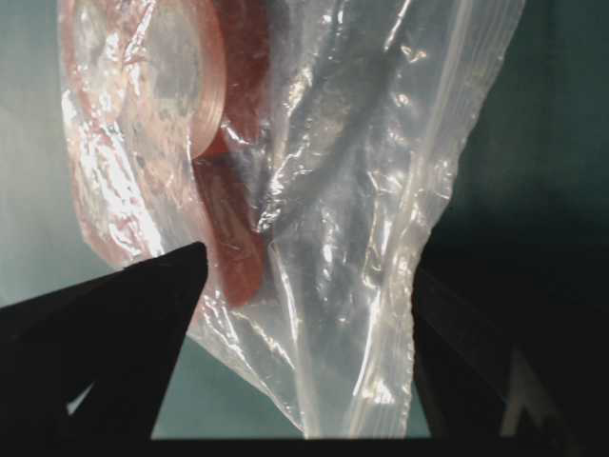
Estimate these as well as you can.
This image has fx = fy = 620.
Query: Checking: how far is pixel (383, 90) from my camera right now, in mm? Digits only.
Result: 158
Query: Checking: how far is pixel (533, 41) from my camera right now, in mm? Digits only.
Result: 111
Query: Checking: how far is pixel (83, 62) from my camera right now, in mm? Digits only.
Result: 230
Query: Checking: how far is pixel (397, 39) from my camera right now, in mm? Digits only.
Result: 154
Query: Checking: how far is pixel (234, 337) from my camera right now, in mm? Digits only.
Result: 194
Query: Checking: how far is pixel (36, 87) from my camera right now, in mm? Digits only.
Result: 319
